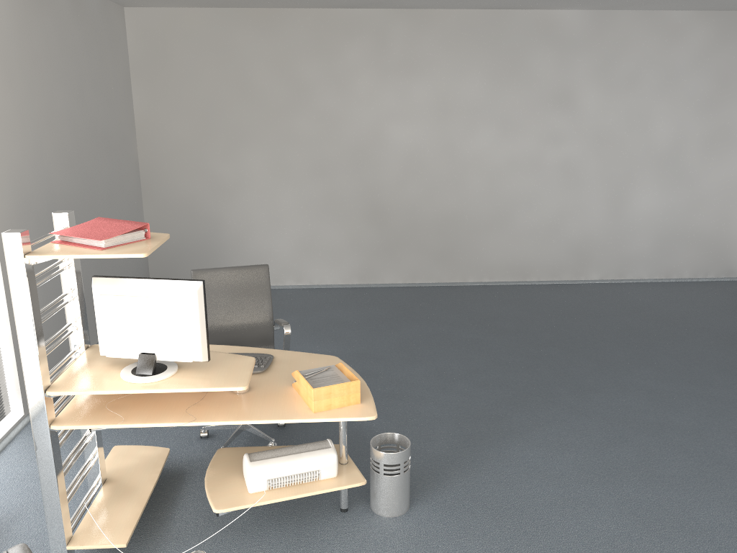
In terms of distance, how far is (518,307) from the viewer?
6605mm

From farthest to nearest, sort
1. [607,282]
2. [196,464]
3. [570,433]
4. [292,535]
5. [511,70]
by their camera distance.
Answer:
[607,282]
[511,70]
[570,433]
[196,464]
[292,535]

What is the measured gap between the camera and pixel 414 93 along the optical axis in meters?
6.85

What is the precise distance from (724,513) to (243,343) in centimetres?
286

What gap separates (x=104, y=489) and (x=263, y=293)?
1445 millimetres

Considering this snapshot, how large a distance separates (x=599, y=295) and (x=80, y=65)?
5.58 m

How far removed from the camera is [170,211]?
7.03m

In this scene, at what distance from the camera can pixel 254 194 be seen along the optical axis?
7.04m

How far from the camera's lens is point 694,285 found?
291 inches

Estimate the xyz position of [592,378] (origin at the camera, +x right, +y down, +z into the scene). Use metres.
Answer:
(1.73, 0.78, 4.91)

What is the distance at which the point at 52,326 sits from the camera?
4.71 meters

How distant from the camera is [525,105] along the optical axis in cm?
695

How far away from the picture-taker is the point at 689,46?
689 centimetres

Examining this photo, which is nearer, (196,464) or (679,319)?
(196,464)

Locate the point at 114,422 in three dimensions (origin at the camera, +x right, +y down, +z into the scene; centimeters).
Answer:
(-109, 62, 274)

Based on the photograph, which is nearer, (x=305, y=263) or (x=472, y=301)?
(x=472, y=301)

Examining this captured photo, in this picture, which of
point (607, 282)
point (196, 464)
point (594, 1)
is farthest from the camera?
point (607, 282)

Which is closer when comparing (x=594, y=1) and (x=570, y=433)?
(x=570, y=433)

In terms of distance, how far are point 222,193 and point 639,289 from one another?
481cm

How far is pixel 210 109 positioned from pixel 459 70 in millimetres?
2683

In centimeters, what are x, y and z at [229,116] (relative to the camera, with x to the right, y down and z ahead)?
(-148, -171, 681)

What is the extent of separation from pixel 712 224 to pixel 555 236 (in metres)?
1.85

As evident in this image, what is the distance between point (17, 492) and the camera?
349 centimetres
